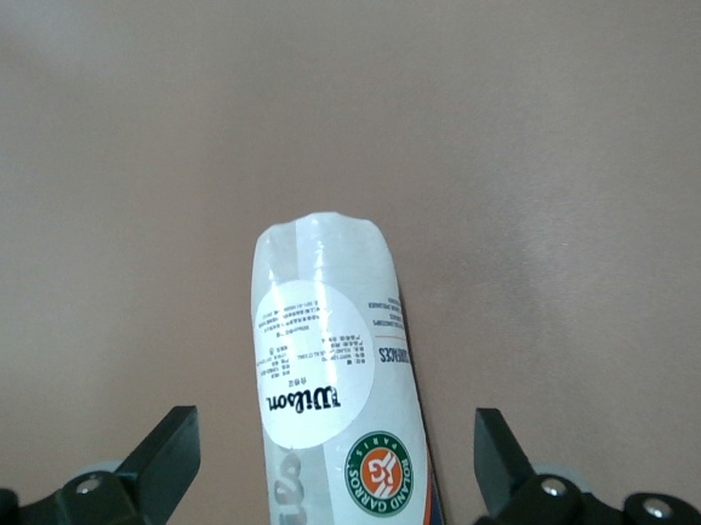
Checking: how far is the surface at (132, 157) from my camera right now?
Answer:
The surface at (132, 157) sits about 37.4cm away.
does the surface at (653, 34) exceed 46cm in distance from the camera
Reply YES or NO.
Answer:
NO
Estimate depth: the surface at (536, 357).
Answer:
I'd estimate 23.0cm.
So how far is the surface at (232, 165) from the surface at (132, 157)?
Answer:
The distance is about 9.7cm.
